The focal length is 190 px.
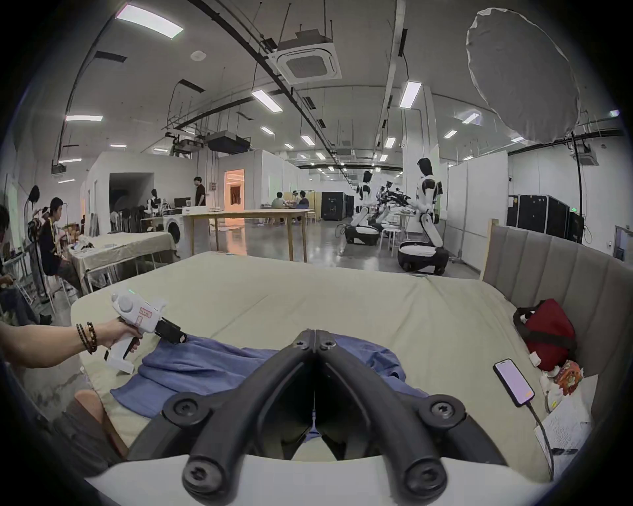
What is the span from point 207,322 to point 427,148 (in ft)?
21.32

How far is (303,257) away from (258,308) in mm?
2385

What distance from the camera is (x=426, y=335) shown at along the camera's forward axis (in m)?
0.47

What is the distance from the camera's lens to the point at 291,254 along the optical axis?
2.06 metres

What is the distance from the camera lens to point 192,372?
0.30 metres

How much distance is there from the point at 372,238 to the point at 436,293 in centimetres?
309.4

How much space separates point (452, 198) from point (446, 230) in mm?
682

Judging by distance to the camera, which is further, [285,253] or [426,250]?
[285,253]

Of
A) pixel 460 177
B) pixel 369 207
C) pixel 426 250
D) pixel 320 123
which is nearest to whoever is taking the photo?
pixel 426 250

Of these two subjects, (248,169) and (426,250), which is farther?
(248,169)

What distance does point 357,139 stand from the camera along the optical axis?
7988 millimetres

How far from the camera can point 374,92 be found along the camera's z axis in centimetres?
476.4

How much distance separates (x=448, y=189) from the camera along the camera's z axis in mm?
3103

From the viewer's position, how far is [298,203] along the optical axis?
668.5 centimetres

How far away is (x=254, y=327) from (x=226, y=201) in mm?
8188

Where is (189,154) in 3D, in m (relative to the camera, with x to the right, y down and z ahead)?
(-5.457, -4.246, 6.054)

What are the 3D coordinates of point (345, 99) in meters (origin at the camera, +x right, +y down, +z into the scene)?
(1.079, -5.868, 5.509)

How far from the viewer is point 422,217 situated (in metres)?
2.19

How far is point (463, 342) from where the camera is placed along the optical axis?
0.40 meters

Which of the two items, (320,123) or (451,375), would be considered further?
(320,123)

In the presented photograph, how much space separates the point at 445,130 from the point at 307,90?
19.570 feet

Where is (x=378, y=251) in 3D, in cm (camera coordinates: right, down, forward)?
(116.4, -3.2, 339.4)

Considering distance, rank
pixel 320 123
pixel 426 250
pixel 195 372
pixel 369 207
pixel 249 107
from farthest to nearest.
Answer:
pixel 320 123 > pixel 249 107 > pixel 369 207 > pixel 426 250 > pixel 195 372
